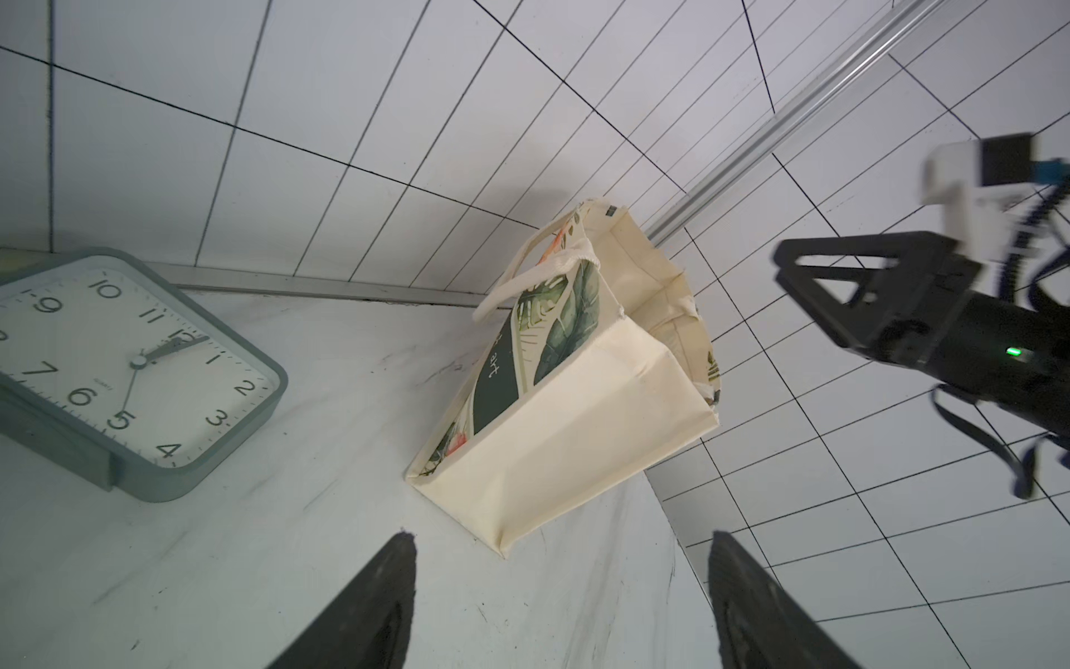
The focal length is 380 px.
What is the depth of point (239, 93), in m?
0.25
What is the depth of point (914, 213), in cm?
49.4
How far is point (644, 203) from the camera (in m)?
0.62
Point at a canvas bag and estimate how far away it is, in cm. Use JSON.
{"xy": [580, 430], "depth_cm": 31.5}
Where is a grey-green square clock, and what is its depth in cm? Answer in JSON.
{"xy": [133, 371], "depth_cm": 23.5}
